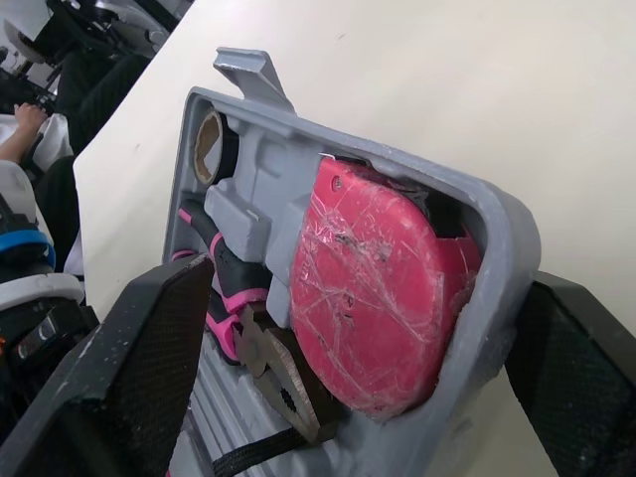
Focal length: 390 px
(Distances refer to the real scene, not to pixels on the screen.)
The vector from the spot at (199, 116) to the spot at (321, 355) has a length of 12.7 centimetres.
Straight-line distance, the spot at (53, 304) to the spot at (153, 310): 17.5 centimetres.
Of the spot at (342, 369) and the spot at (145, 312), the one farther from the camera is the spot at (342, 369).
